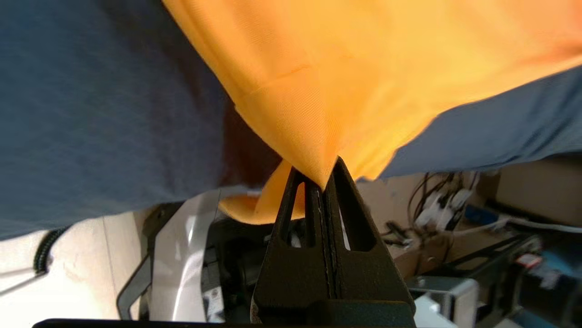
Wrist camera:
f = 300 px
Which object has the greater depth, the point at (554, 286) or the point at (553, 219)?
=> point at (553, 219)
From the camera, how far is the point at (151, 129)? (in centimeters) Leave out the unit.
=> 14.5
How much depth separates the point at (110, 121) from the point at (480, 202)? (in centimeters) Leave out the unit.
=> 118.6
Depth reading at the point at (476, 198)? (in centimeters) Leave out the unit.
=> 132.5
